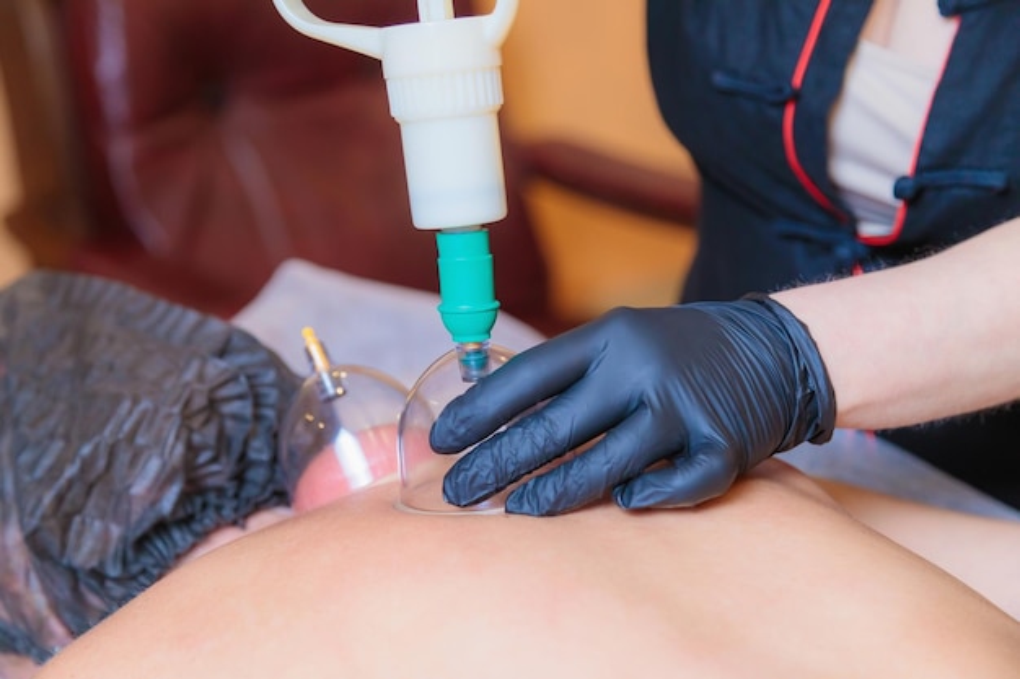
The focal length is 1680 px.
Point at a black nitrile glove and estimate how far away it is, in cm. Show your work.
Pixel: (641, 409)
Edge pixels: (439, 451), (823, 367)
Apparent size = √((823 - 439)² + (451 - 367)²) = 393 px
True size ≈ 16.6 cm
Distance = focal length · true size / apparent size = 1680 · 16.6 / 393 = 71.0 cm
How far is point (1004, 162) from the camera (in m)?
0.862
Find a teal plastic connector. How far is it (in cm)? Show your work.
Pixel: (466, 285)
Edge pixels: (461, 230), (471, 342)
Apparent size = √((471 - 461)² + (342 - 230)²) = 112 px
True size ≈ 4.6 cm
Distance = focal length · true size / apparent size = 1680 · 4.6 / 112 = 69.0 cm
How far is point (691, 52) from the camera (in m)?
0.996
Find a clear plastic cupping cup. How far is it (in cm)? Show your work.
Pixel: (339, 430)
Edge pixels: (308, 510), (362, 367)
Apparent size = √((362 - 308)² + (510 - 367)²) = 153 px
True size ≈ 7.7 cm
Distance = focal length · true size / apparent size = 1680 · 7.7 / 153 = 84.5 cm
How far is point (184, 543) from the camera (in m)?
0.844
